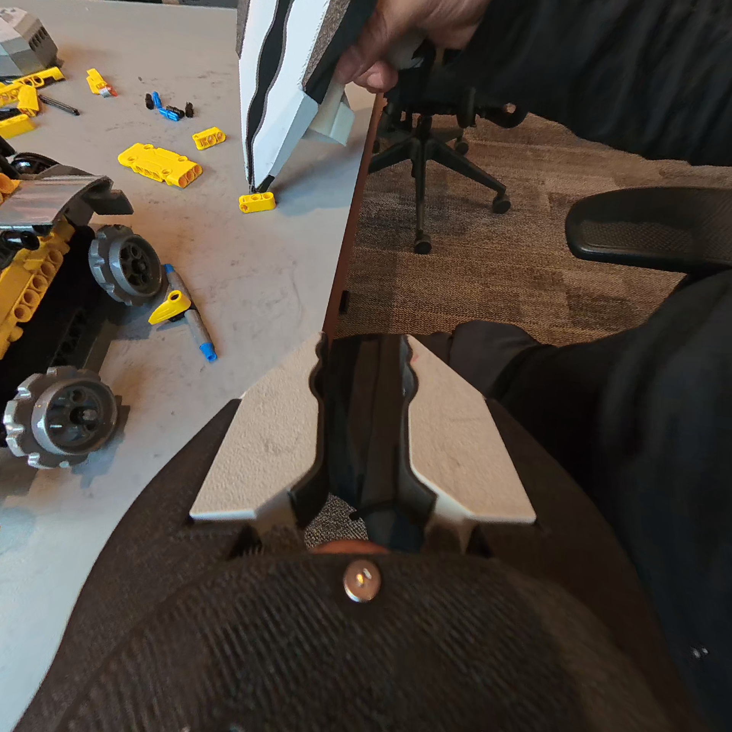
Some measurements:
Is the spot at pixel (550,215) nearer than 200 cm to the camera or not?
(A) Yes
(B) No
A
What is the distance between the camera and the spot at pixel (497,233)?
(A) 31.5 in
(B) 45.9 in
B
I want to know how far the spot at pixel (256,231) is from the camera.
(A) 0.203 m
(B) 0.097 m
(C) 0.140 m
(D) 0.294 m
A
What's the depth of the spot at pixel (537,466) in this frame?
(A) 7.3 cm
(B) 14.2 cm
A
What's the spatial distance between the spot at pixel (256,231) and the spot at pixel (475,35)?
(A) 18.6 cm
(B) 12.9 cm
A
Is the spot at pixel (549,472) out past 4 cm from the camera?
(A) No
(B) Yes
B
